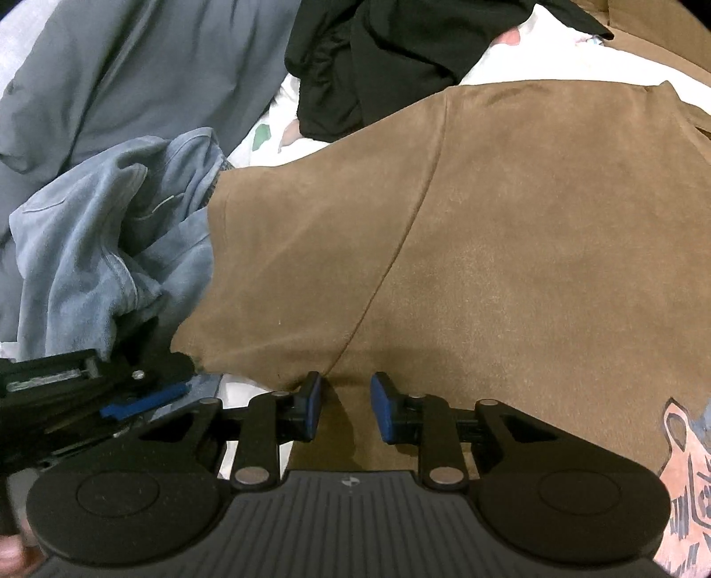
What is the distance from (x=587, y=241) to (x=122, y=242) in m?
0.331

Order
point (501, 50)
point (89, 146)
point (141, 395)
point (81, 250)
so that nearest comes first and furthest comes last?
point (141, 395), point (81, 250), point (501, 50), point (89, 146)

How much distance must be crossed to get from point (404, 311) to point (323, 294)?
48 mm

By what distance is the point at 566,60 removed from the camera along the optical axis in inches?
6.98

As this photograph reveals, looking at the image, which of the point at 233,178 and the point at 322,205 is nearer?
the point at 322,205

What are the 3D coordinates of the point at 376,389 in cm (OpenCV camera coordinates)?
(0.8, 3.2, 11.8)

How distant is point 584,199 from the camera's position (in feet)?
0.451

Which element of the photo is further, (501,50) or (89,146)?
(89,146)

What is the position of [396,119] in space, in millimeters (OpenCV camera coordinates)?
(31, -132, 216)

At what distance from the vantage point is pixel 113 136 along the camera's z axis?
29.2 cm

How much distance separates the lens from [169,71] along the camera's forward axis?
11.14 inches

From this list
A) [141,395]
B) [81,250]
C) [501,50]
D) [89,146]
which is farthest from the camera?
[89,146]

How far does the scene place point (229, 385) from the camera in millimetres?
197

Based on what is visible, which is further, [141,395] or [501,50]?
[501,50]

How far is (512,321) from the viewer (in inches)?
5.30

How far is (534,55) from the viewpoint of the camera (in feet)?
0.602

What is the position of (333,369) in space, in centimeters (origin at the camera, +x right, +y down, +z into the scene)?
(-1.0, 3.3, 16.1)

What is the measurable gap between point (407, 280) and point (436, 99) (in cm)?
14.4

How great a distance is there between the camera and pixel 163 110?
12.07 inches

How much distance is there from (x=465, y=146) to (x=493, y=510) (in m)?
0.197

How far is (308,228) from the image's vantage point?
0.696ft

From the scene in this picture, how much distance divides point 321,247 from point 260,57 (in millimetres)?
295

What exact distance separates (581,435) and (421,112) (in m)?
0.220
